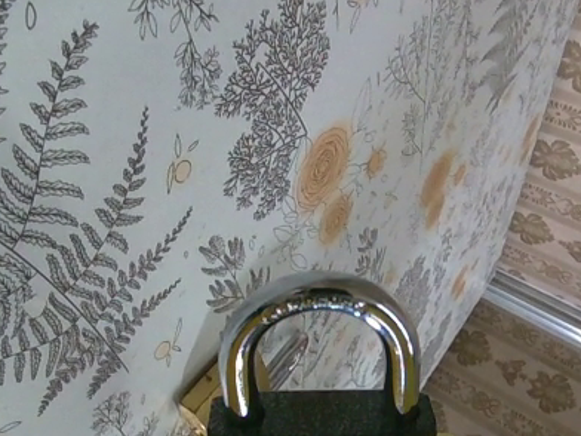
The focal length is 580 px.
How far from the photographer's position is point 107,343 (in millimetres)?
187

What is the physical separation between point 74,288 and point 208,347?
0.293 feet

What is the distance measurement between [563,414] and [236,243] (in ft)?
2.529

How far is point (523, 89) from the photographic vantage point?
50.7cm

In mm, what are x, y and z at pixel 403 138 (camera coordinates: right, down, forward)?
(63, -44, 323)

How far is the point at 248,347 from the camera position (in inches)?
3.19

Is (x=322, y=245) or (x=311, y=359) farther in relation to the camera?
(x=311, y=359)

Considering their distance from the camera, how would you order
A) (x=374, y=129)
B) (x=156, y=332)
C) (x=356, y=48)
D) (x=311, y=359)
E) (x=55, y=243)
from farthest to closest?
(x=311, y=359)
(x=374, y=129)
(x=356, y=48)
(x=156, y=332)
(x=55, y=243)

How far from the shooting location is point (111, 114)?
0.495ft

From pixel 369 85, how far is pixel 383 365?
337 mm

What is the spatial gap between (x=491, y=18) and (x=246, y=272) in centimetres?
23.1

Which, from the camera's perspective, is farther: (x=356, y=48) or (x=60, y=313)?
(x=356, y=48)

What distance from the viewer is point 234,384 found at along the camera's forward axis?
0.083 m

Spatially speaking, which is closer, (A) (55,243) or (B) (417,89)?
(A) (55,243)

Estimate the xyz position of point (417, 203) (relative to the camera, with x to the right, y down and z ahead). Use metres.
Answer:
(0.088, -0.009, 0.398)

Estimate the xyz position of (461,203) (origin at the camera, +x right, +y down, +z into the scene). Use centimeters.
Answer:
(15.2, -1.2, 50.7)

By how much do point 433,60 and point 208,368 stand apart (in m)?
0.196

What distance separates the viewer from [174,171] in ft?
0.587

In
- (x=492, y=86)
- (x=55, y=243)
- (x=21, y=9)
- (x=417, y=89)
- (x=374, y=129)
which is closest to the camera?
(x=21, y=9)

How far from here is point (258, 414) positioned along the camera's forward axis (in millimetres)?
85

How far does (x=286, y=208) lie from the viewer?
24.8 cm

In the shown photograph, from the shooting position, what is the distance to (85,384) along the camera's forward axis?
0.187 m

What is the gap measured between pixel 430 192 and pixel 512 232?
1.636ft
